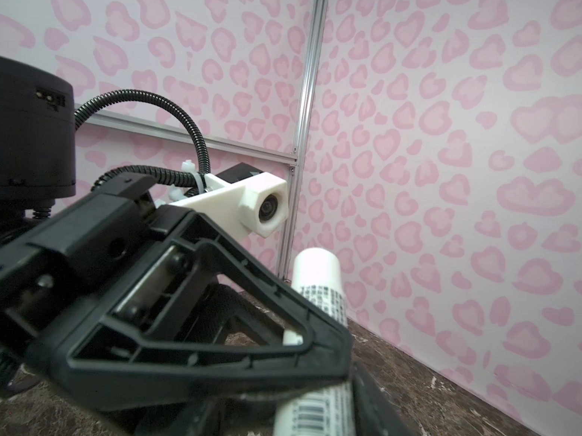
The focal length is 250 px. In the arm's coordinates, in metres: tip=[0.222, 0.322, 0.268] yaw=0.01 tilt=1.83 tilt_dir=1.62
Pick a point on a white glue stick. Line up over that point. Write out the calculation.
White glue stick: pixel (315, 415)
Going straight down, the gripper lands at: (284, 359)
Gap right in the image ≈ 0.009 m
Gap up in the image ≈ -0.023 m
Image right, in the arm's axes = (cos(yaw), sin(yaw)) = (cos(0.01), sin(0.01)) = (1.000, 0.010)
Image up, in the arm's axes = (-sin(yaw), cos(yaw)) = (-0.010, 1.000)
Move = gap right × image right + gap up × image up = 0.009 × (1.000, 0.010) + (-0.023) × (-0.010, 1.000) = (0.009, -0.023) m
Goal = tip + move = (0.222, 0.322) + (0.009, -0.023) = (0.231, 0.299) m
Distance to move = √(0.009² + (-0.023)²) = 0.025 m
Lined up already (within 0.02 m)? 0.025 ≥ 0.02, so no
